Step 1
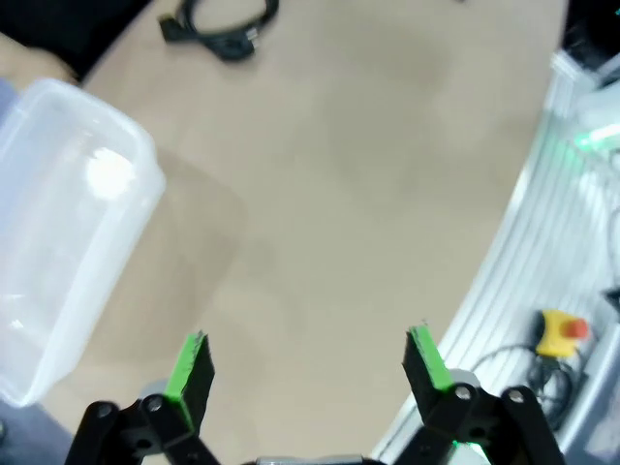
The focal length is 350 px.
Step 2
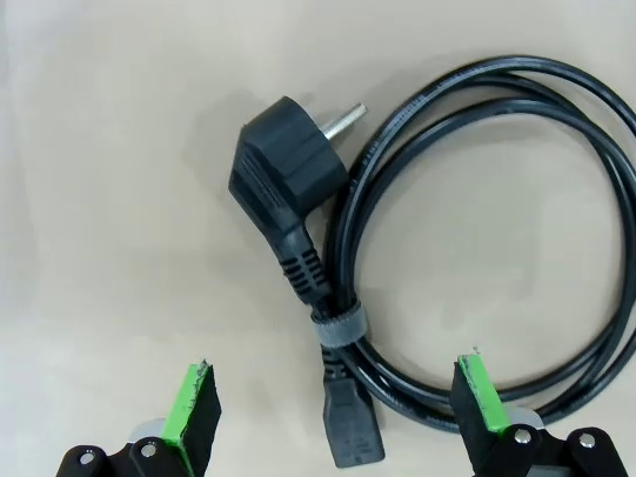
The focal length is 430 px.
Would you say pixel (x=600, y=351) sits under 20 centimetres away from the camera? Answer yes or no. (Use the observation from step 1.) No.
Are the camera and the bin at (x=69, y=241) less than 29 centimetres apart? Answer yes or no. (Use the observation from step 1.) No.
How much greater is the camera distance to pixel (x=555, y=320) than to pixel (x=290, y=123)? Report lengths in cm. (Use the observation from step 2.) 3.7 centimetres.
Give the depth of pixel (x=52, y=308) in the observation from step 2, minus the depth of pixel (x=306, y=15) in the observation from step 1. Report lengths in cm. -24.2 centimetres.
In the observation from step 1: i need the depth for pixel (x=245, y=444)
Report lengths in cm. 36.6 centimetres.
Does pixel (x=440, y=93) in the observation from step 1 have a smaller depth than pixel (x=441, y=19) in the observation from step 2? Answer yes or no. No.
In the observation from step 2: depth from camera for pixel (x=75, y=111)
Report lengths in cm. 16.3 centimetres.
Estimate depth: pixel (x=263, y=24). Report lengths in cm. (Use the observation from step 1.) 41.5 centimetres.
